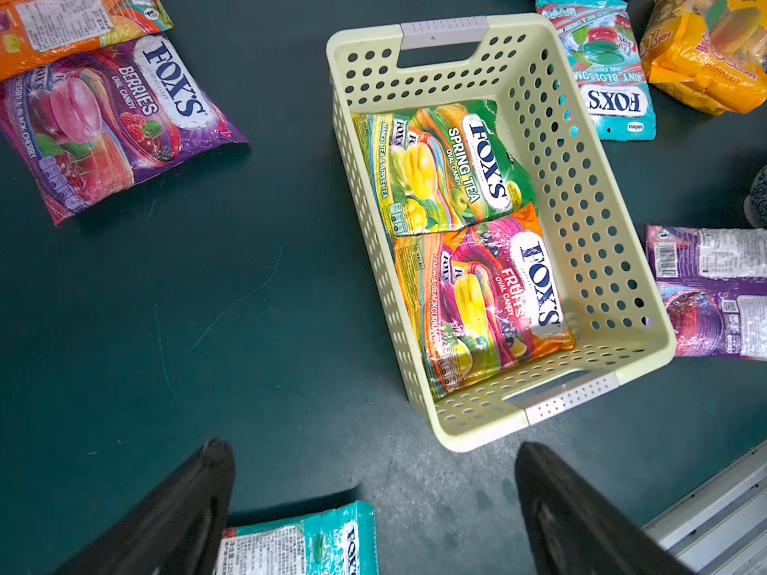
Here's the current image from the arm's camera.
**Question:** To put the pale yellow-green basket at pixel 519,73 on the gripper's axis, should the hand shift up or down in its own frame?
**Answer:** To aim directly at the pale yellow-green basket at pixel 519,73, the end effector must shift, in its own frame, up.

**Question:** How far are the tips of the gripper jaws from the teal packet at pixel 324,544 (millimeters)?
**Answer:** About 195 mm from the teal packet at pixel 324,544.

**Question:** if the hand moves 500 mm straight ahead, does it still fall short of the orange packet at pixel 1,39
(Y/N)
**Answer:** N

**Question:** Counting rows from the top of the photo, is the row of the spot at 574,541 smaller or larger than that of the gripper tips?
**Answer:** The row number is larger for the spot at 574,541.

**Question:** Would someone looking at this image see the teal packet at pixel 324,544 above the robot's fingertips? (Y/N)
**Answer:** N.

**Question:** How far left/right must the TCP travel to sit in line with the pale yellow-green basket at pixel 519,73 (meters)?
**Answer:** For the pale yellow-green basket at pixel 519,73: 0.145 m right.

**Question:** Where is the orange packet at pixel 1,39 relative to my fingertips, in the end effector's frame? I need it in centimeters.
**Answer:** Using the gripper's own axes, the move from the fingertips to the orange packet at pixel 1,39 is 28.8 cm left, 13.1 cm up and 23.7 cm forward.

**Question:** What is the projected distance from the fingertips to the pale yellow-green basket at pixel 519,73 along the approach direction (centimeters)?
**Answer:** 31.2 cm from the fingertips.

